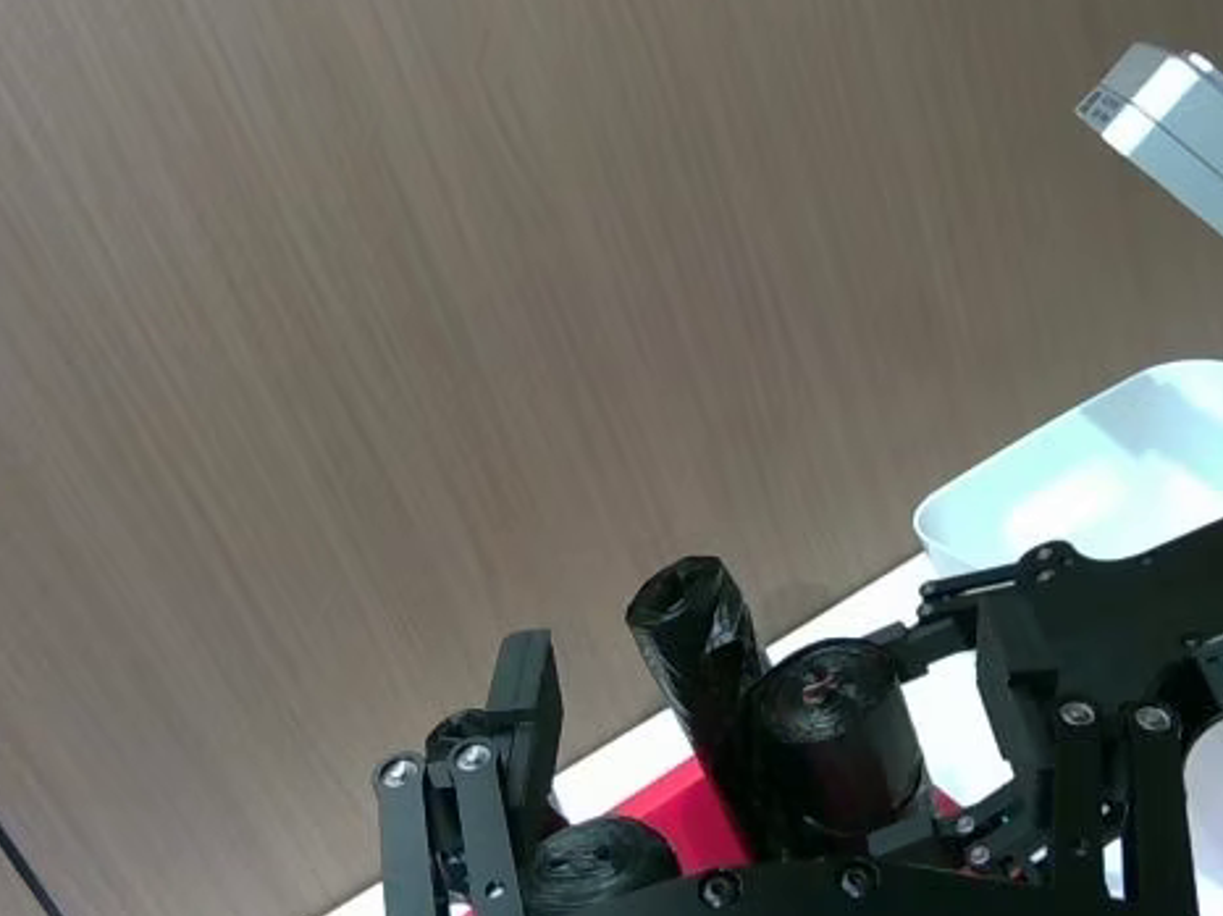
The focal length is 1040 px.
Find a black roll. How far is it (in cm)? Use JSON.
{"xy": [838, 757], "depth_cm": 29.5}
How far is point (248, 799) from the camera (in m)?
0.50
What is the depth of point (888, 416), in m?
0.64
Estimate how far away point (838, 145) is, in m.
0.60
